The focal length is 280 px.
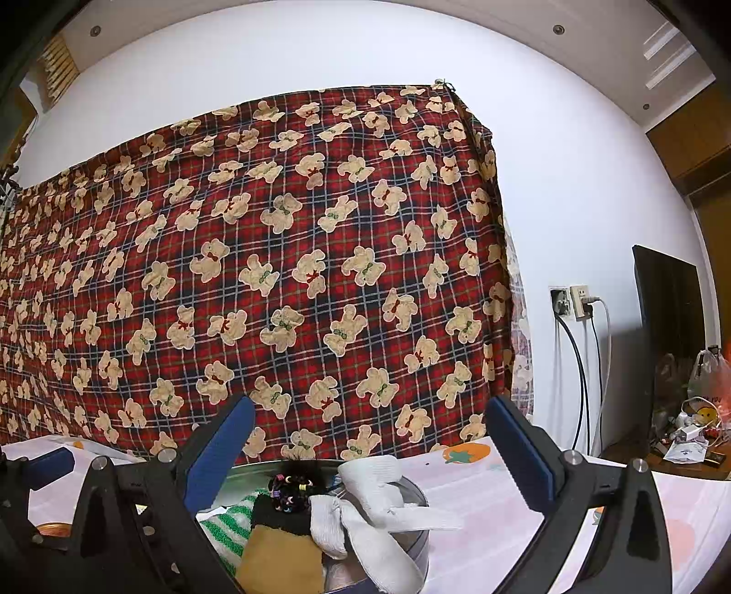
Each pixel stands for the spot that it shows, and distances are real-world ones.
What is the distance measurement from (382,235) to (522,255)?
366mm

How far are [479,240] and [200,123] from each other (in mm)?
690

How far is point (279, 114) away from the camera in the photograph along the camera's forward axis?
1.639ft

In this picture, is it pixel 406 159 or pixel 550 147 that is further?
pixel 550 147

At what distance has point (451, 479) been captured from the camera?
0.361 m

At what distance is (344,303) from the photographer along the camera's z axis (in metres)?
0.473

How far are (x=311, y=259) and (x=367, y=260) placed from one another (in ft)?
0.319

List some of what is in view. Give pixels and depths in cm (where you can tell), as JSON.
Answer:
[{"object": "white cloth", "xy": [379, 507], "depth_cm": 18.0}, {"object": "dark screen", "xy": [672, 320]}, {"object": "tin", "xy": [411, 544], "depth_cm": 14.7}]

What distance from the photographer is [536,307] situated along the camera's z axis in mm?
586

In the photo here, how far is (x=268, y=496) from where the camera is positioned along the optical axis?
241mm

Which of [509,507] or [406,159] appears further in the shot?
[406,159]

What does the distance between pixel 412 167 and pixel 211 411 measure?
602 mm

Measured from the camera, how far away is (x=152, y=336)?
1.282ft

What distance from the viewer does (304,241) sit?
1.544ft

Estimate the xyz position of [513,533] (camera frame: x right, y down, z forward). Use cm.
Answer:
(14.8, 22.3, 19.3)

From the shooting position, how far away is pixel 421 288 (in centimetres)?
51.3

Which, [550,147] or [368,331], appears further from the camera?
[550,147]

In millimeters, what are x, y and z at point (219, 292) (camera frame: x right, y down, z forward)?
(-253, -39, 430)
